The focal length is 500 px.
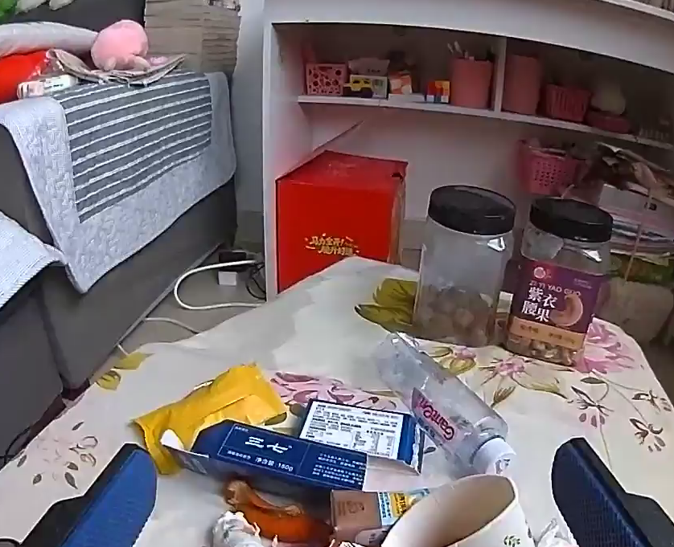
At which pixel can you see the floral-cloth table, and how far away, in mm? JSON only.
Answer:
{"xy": [590, 407], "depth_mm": 432}

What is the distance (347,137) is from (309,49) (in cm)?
29.3

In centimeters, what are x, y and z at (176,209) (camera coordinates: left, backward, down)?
(35.0, -103.7, -14.3)

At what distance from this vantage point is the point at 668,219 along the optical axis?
900 mm

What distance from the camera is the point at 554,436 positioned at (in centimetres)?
40.2

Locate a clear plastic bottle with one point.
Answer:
(445, 415)

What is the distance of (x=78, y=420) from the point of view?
404 mm

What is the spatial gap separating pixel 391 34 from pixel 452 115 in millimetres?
278

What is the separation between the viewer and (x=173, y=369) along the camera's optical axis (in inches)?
19.25

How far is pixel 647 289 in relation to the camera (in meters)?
0.929

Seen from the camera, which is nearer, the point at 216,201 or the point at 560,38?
the point at 560,38

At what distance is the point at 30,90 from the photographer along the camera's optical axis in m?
0.717

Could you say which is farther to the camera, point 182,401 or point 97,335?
point 97,335

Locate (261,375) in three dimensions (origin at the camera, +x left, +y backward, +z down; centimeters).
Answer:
(7.0, -45.0, 9.4)

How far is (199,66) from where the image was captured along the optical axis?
3.516 ft

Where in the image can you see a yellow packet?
(212, 415)

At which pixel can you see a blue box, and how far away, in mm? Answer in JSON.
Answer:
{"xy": [301, 459], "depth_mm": 323}

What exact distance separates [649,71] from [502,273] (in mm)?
1034

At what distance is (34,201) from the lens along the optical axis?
2.051 ft

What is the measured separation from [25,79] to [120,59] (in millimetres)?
192

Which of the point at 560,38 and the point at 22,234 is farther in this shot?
the point at 560,38
